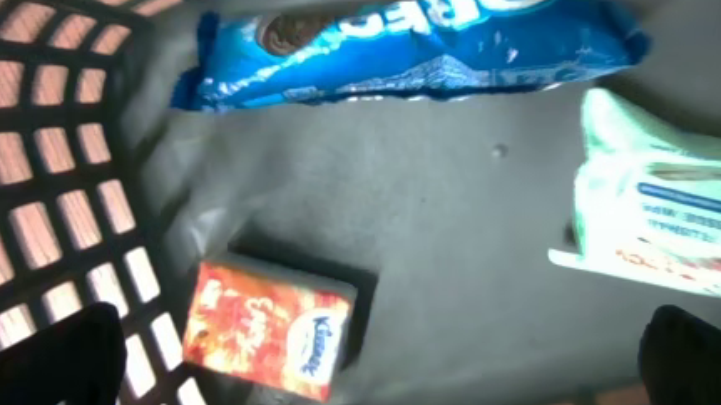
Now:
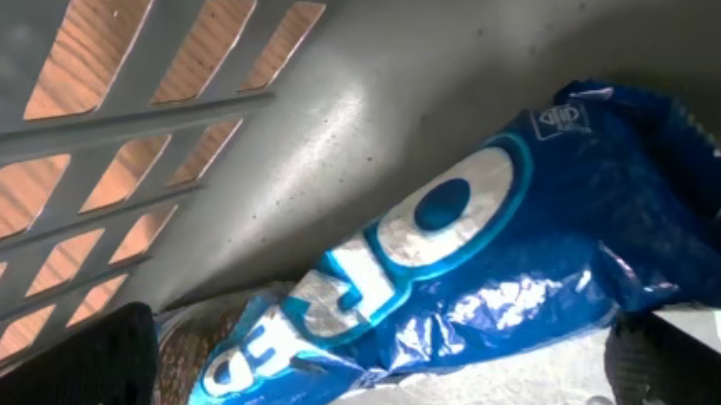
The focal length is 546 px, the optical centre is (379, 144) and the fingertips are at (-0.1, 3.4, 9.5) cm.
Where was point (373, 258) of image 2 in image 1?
out of view
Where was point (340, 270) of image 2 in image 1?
[448, 0]
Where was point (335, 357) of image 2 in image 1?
[433, 35]
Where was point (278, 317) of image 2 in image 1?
[414, 2]
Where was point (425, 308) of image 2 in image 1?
[493, 28]
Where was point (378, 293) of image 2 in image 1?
[469, 15]
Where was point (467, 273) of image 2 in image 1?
[520, 19]
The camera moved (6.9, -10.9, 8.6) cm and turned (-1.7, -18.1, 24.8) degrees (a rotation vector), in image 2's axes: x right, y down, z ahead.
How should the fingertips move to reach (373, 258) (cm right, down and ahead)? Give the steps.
In image 1: out of view, so can't triangulate
Depth by eye ≈ 10.1 cm
Right of the camera = (x − centre x) × depth ÷ focal length = (373 − 379) × 10.1 ÷ 546 = -0.1 cm
Down from the camera = (y − centre y) × depth ÷ focal length = (258 − 144) × 10.1 ÷ 546 = 2.1 cm
From the fingertips = (right, down, depth) − fingertips = (-0.1, 2.1, 10.1) − (-0.1, 3.4, 9.5) = (0.0, -1.3, 0.6) cm
Is that point where the fingertips would close? maybe
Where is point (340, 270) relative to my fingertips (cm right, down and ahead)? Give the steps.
In image 1: (448, 0)
Lens distortion: small
Without the rotation = (448, 0) rotated by (1.7, 18.1, -24.8) degrees = (553, -85)
Shift in y = -85 − 270 = -355 px
Pixels from centre = -85 − 144 = -229 px
Depth = (focal length × move down − pixels from centre × move ahead) ÷ shift = (546 × (-10.9) − (-229) × 8.6) ÷ (-355) = (-5951.4 − (-1969.4)) ÷ (-355) = -3982 ÷ (-355) = 11.2 cm
Right of the camera = (x − centre x) × depth ÷ focal length = (340 − 379) × 11.2 ÷ 546 = -0.8 cm
Down from the camera = (y − centre y) × depth ÷ focal length = (270 − 144) × 11.2 ÷ 546 = 2.6 cm
From the fingertips = (right, down, depth) − fingertips = (-0.8, 2.6, 11.2) − (-0.1, 3.4, 9.5) = (-0.7, -0.8, 1.7) cm
Is that point where the fingertips would close? no
